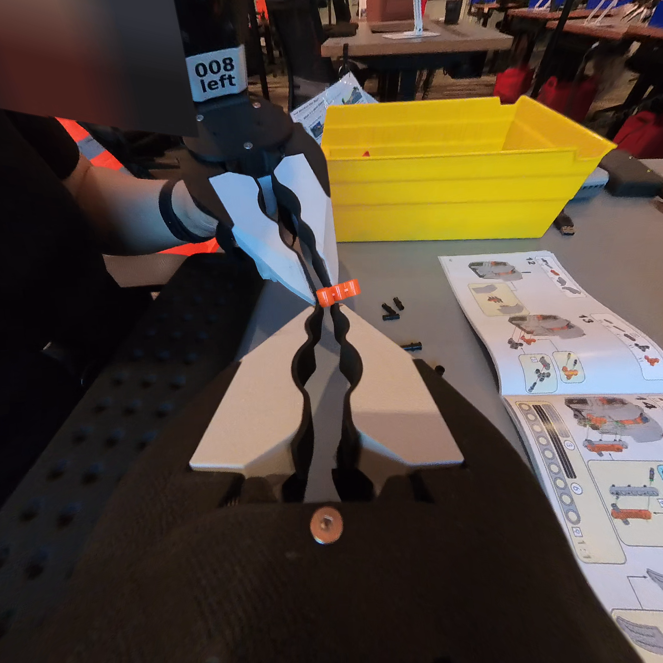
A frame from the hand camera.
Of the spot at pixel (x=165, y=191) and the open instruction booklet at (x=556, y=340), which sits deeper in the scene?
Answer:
the spot at pixel (x=165, y=191)
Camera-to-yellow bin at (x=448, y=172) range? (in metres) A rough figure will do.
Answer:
0.28 m
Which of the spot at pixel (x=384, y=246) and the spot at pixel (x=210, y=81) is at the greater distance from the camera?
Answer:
the spot at pixel (x=384, y=246)
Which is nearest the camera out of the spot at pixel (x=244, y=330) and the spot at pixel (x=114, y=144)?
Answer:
the spot at pixel (x=244, y=330)
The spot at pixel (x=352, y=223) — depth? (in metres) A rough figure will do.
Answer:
0.33 m
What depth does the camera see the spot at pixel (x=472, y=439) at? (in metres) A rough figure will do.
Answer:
0.07 m
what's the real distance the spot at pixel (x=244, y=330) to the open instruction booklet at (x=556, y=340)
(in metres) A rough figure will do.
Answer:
0.27 m
